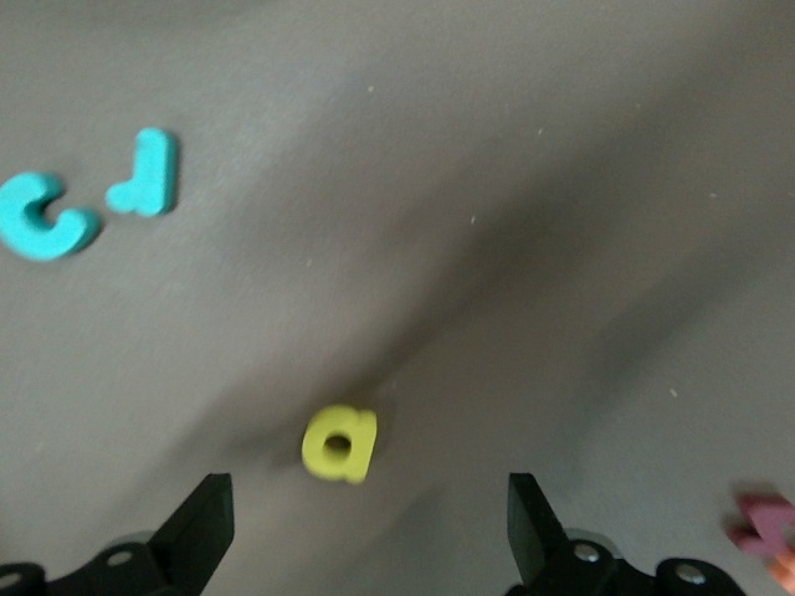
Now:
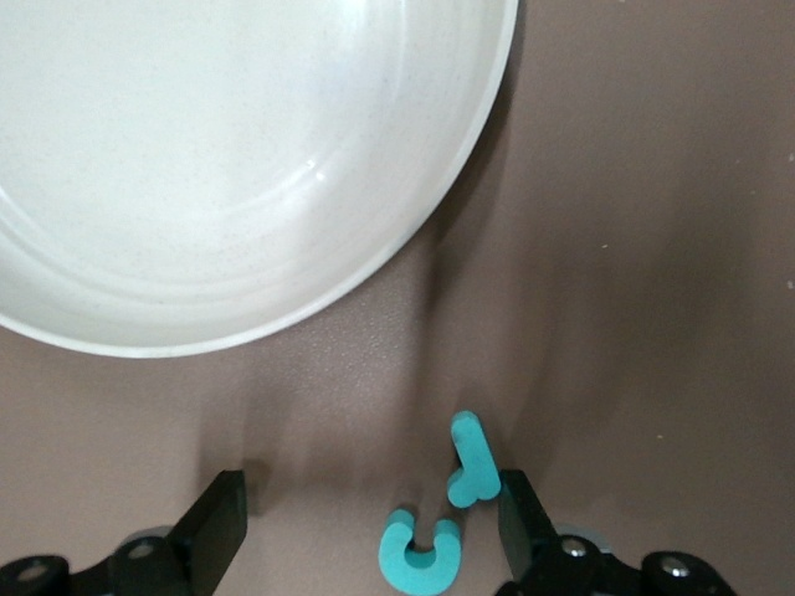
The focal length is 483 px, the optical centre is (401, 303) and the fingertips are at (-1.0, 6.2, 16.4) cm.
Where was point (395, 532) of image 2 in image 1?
[22, 183]
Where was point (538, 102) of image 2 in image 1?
out of view
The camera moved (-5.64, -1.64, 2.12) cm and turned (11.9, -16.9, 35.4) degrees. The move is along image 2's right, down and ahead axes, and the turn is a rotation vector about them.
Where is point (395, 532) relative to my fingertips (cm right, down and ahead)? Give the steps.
Same point in image 1: (22, 183)
Lens distortion: small
Without the rotation = (22, 183) rotated by (-11.9, 16.9, -35.4) degrees = (232, 457)
Shift in x = 232 - 395 = -163 px
Pixels from centre = 232 - 401 = -169 px
Depth = (focal length * move right - pixels from centre * move ahead) / shift = (483 * (-5.64) - (-169) * 2.12) / (-163) = (-2724.12 - (-358.28)) / (-163) = -2365.84 / (-163) = 14.5 cm
Right of the camera = (x - centre x) * depth / focal length = (395 - 401) * 14.5 / 483 = -0.2 cm
Down from the camera = (y - centre y) * depth / focal length = (532 - 303) * 14.5 / 483 = 6.9 cm
Offset = (right, down, depth) - fingertips = (-0.2, 6.9, 14.5) - (-1.0, 6.2, 16.4) = (0.8, 0.7, -1.9) cm
Between the fingers? yes
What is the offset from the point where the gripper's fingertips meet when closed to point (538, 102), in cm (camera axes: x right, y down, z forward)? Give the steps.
Same point in image 1: out of view, so can't triangulate
Estimated depth ≈ 14.6 cm
Right of the camera = (x - centre x) * depth / focal length = (538 - 401) * 14.6 / 483 = 4.1 cm
Down from the camera = (y - centre y) * depth / focal length = (102 - 303) * 14.6 / 483 = -6.1 cm
Offset = (right, down, depth) - fingertips = (4.1, -6.1, 14.6) - (-1.0, 6.2, 16.4) = (5.1, -12.3, -1.8) cm
Between the fingers? no
